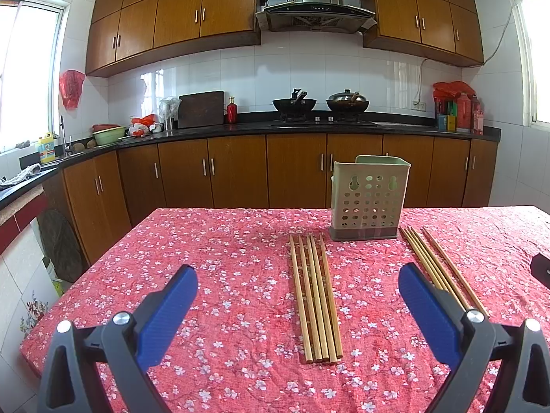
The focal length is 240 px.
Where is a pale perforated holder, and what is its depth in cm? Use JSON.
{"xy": [369, 186], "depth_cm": 39.2}
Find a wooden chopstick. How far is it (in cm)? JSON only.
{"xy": [292, 249], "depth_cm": 39.4}
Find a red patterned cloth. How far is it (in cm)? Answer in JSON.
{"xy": [233, 375], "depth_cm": 17.9}
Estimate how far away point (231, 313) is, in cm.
26.0
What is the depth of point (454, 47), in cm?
143.5
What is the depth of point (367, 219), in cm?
41.5
